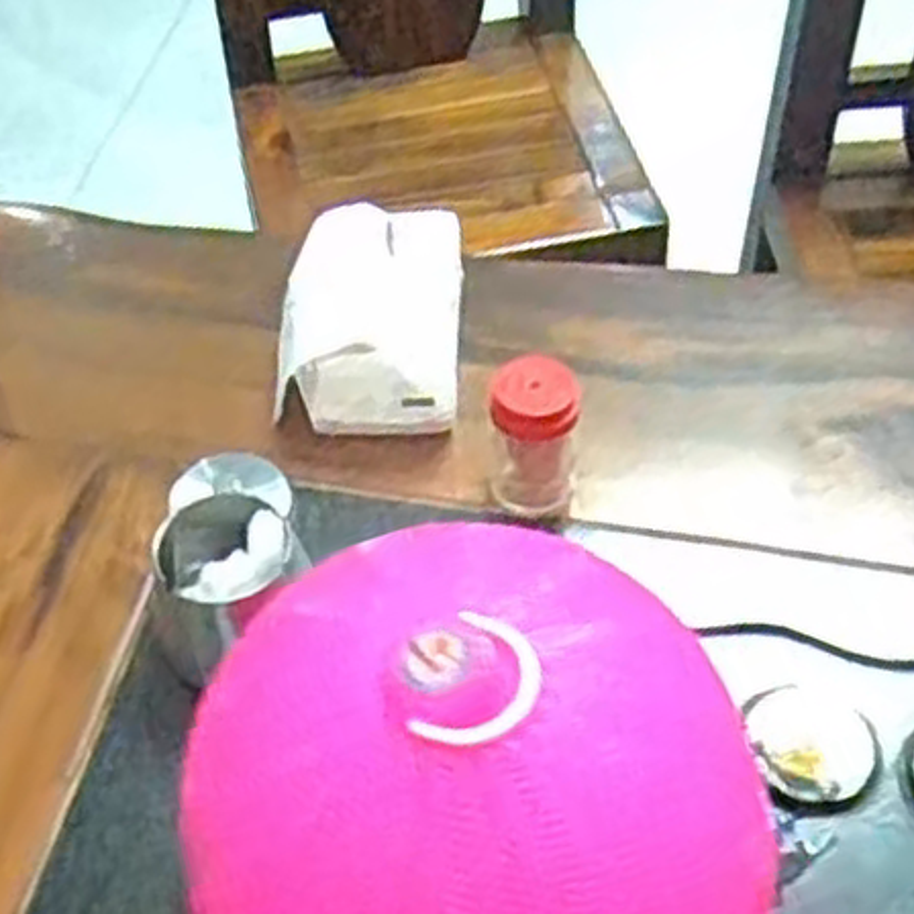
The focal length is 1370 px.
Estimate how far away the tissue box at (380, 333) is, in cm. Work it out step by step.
Edge pixels: (368, 202), (368, 436)
Physical size ≈ 14.9 cm
Size in pixels = 436 - 202 = 234 px
Depth = focal length · physical size / size in pixels = 1370 · 14.9 / 234 = 87.2 cm
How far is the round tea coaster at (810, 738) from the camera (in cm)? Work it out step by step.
Edge pixels: (750, 744), (879, 744)
Physical size ≈ 6.7 cm
Size in pixels = 879 - 750 = 129 px
Depth = focal length · physical size / size in pixels = 1370 · 6.7 / 129 = 71.2 cm
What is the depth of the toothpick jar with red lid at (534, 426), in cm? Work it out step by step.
Edge pixels: (540, 353), (527, 519)
Physical size ≈ 9.7 cm
Size in pixels = √((540 - 527)² + (519 - 353)²) = 167 px
Depth = focal length · physical size / size in pixels = 1370 · 9.7 / 167 = 79.6 cm
